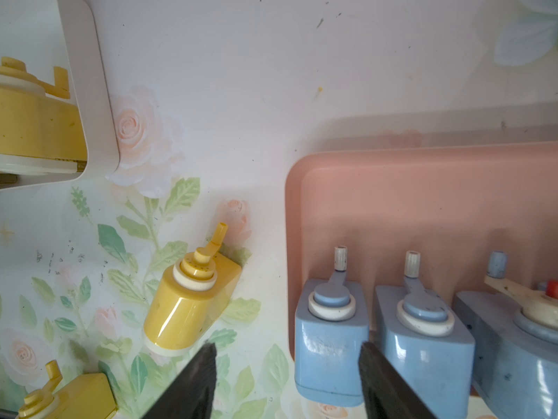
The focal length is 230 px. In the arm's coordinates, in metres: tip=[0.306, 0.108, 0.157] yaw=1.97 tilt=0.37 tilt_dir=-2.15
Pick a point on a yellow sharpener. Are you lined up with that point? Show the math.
Yellow sharpener: pixel (197, 285)
Spot straight below the gripper: (319, 249)
Offset right in the picture ≈ -0.089 m
Offset up in the picture ≈ -0.013 m
Picture right, in the arm's axes = (cos(yaw), sin(yaw)) = (cos(1.97), sin(1.97)) = (-0.389, 0.921)
Picture up, in the arm's axes = (-sin(yaw), cos(yaw)) = (-0.921, -0.389)
Move = offset right * picture right + offset up * picture up = -0.089 * (-0.389, 0.921) + (-0.013) * (-0.921, -0.389) = (0.047, -0.077) m
Goal = tip + move = (0.306, 0.108) + (0.047, -0.077) = (0.353, 0.031) m
Distance to move = sqrt(0.047^2 + (-0.077)^2) = 0.090 m
Lined up (within 0.02 m)? 0.090 >= 0.02, so no
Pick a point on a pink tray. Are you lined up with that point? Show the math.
Pink tray: pixel (534, 201)
Spot straight below the gripper: (319, 249)
Offset right in the picture ≈ 0.174 m
Offset up in the picture ≈ 0.049 m
Picture right, in the arm's axes = (cos(yaw), sin(yaw)) = (cos(1.97), sin(1.97)) = (-0.389, 0.921)
Picture up, in the arm's axes = (-sin(yaw), cos(yaw)) = (-0.921, -0.389)
Move = offset right * picture right + offset up * picture up = 0.174 * (-0.389, 0.921) + 0.049 * (-0.921, -0.389) = (-0.113, 0.141) m
Goal = tip + move = (0.306, 0.108) + (-0.113, 0.141) = (0.193, 0.249) m
Distance to move = sqrt((-0.113)^2 + 0.141^2) = 0.181 m
Lined up (within 0.02 m)? 0.181 >= 0.02, so no
